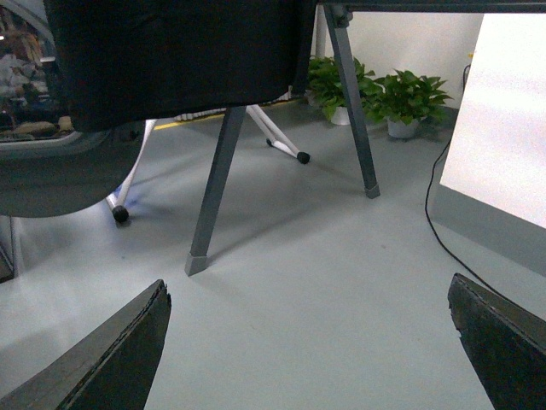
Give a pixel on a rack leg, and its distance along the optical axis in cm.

(x=214, y=192), 79 centimetres

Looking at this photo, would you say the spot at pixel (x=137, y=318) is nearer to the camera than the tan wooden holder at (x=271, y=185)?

I can't answer that: there isn't a tan wooden holder in the photo.

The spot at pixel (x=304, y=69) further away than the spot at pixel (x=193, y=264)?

no

